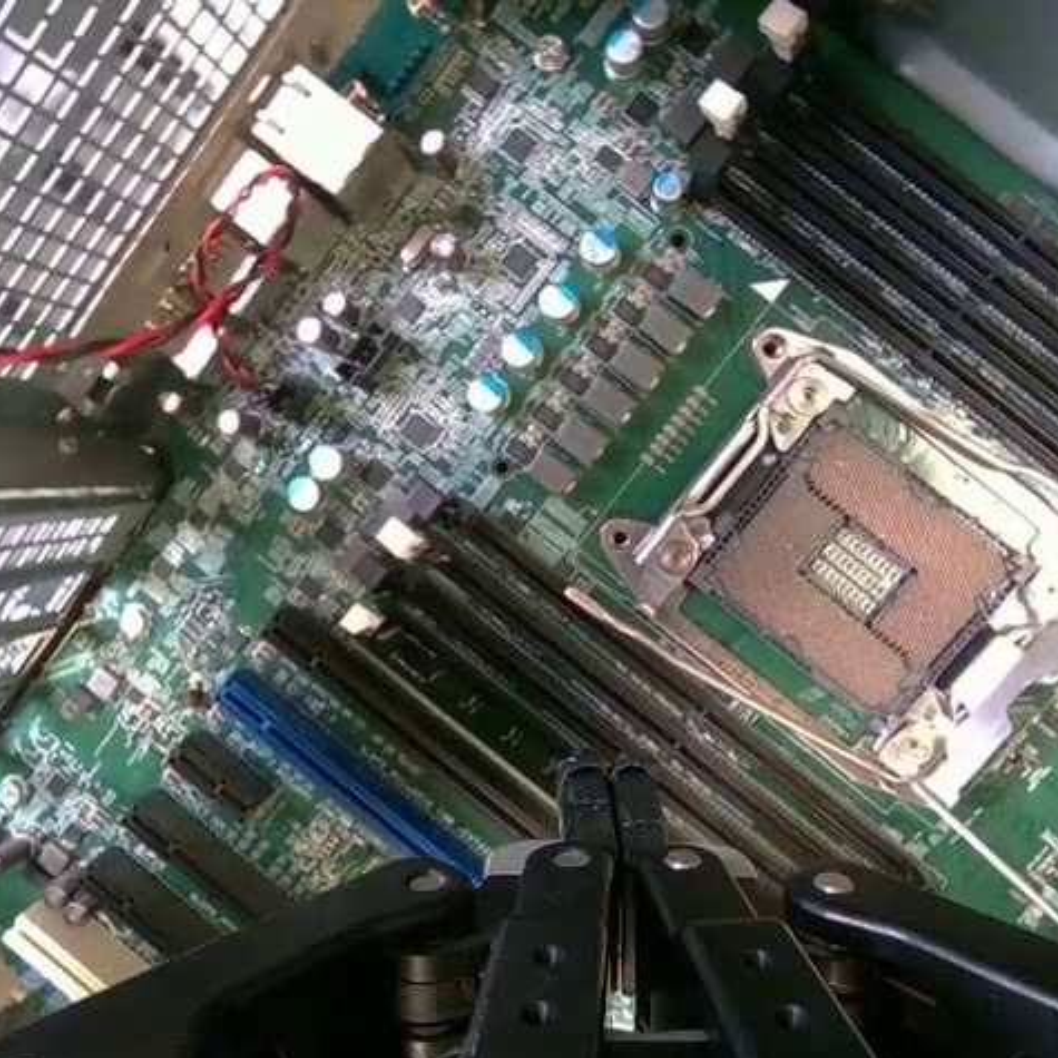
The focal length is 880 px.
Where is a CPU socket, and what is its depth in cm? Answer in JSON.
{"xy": [847, 557], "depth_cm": 20.1}
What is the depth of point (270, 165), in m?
0.181
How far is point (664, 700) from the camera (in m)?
0.208
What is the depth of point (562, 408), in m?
0.206
